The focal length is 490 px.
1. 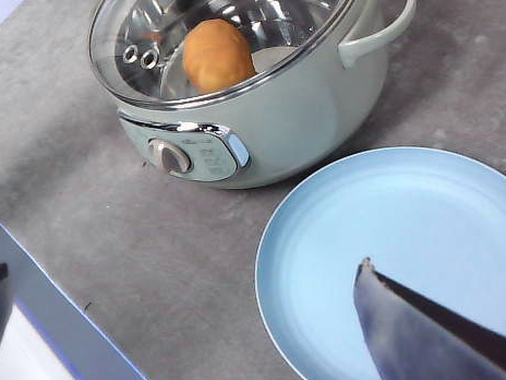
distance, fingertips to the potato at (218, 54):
31.6 cm
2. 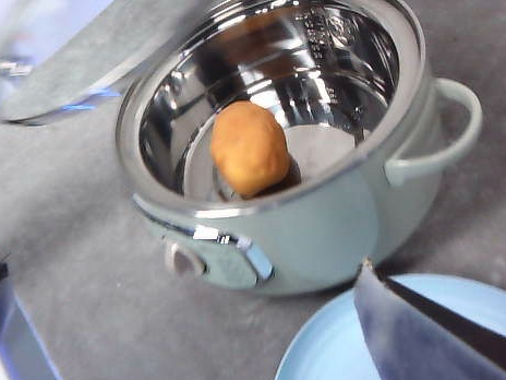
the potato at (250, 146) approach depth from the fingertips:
24.7 cm
